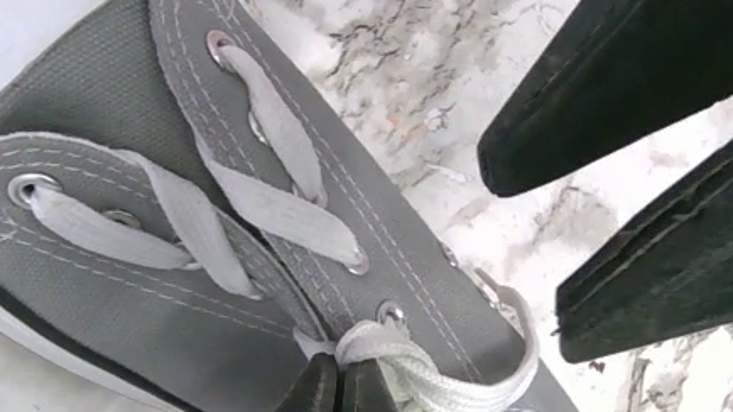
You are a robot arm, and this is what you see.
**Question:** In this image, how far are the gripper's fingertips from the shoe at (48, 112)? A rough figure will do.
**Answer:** about 7 cm

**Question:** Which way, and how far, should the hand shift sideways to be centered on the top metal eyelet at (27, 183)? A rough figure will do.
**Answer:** left by 6 cm

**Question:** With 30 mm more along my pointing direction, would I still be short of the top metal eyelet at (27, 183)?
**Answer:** no

